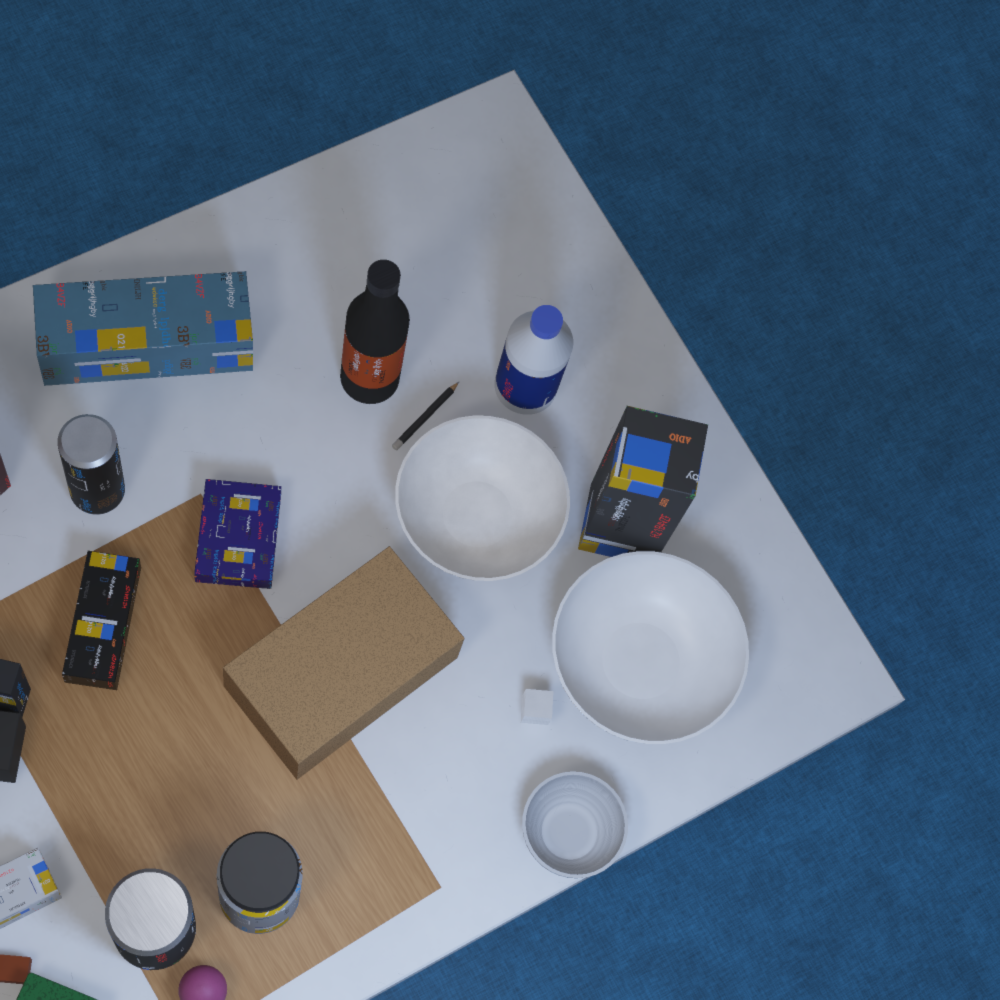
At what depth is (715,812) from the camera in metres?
2.79

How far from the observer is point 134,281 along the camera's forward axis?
1.92 m

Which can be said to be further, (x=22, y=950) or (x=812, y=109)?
(x=812, y=109)

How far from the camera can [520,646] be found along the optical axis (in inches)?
75.35

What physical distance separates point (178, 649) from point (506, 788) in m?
0.34

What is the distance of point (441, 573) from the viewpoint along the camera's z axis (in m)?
1.93

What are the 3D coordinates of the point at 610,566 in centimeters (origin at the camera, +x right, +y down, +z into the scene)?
(10.6, 6.4, 190.5)

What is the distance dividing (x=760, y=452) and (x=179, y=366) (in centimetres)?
126.0

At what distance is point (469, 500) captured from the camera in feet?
6.41

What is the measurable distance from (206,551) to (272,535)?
0.211 feet

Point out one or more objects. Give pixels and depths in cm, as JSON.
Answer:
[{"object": "ball", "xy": [202, 984], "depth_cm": 173.0}, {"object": "bowl", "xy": [650, 647], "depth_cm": 192.5}]

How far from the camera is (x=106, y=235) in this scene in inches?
117.39

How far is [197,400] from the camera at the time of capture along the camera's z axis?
196.1 centimetres

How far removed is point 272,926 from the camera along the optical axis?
5.769ft

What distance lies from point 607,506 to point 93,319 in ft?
1.72

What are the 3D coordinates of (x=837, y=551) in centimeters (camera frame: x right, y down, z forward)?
(50.2, 7.7, 294.6)

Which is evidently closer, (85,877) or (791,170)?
(85,877)
